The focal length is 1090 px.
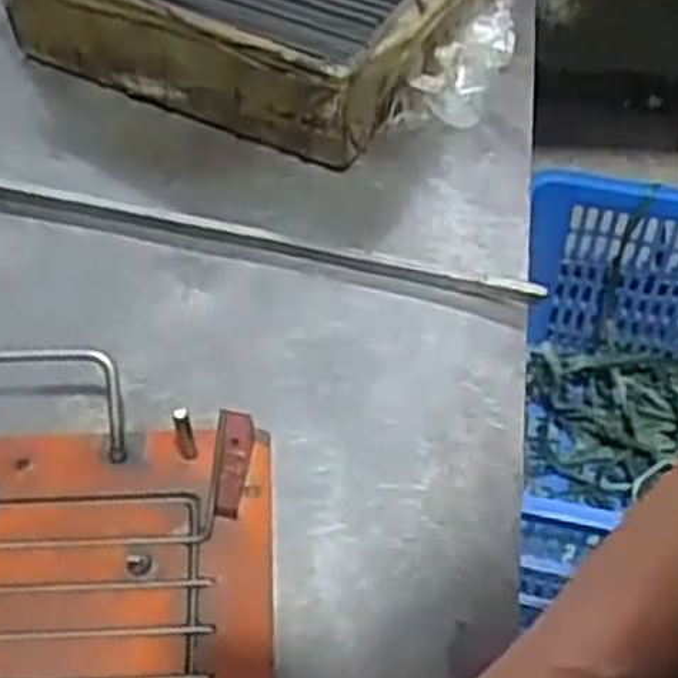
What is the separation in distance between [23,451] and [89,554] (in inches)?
2.39

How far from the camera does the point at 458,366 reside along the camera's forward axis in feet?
1.752

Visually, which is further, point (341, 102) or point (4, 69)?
point (4, 69)

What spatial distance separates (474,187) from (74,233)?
8.58 inches

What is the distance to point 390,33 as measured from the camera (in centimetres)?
56.6

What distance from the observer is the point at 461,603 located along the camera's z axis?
46.4 cm

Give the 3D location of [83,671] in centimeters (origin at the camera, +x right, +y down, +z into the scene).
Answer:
(-10.2, 13.3, 43.1)

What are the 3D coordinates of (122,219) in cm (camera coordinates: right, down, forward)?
(-11.6, -6.4, 58.0)

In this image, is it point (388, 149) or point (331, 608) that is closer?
point (331, 608)

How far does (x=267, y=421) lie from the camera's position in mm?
509

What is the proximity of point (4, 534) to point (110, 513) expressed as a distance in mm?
46

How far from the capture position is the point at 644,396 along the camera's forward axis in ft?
4.286

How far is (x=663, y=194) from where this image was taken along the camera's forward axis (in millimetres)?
1129

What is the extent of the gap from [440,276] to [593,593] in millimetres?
215

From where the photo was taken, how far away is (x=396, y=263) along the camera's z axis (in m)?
0.557

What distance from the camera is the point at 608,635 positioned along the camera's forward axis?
14.42 inches

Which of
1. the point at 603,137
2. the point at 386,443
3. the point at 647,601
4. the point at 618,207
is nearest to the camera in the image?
the point at 647,601

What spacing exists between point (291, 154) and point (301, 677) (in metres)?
0.293

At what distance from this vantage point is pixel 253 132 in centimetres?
61.4

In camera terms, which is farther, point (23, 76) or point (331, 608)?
point (23, 76)

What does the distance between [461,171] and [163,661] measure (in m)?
0.313

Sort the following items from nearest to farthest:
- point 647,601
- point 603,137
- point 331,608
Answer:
point 647,601
point 331,608
point 603,137

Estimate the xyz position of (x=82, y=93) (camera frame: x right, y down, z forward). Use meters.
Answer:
(-0.153, -0.146, 0.648)
